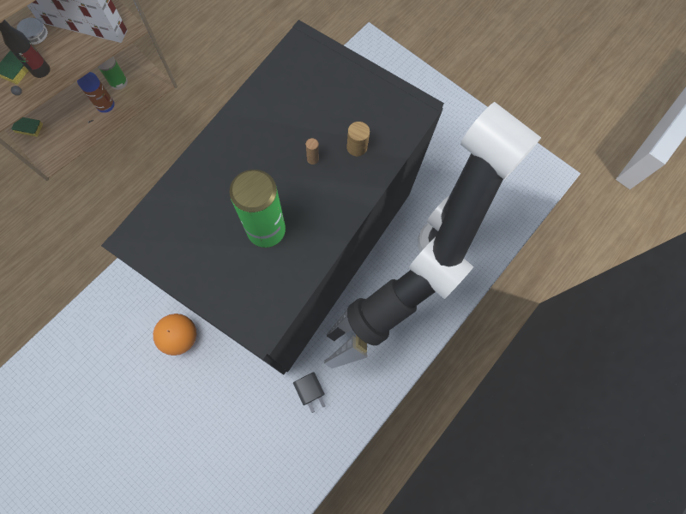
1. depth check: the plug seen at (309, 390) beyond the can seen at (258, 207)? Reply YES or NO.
YES.
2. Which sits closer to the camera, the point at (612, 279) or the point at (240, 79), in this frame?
The point at (612, 279).
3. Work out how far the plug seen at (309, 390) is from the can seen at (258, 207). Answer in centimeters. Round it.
47 centimeters.
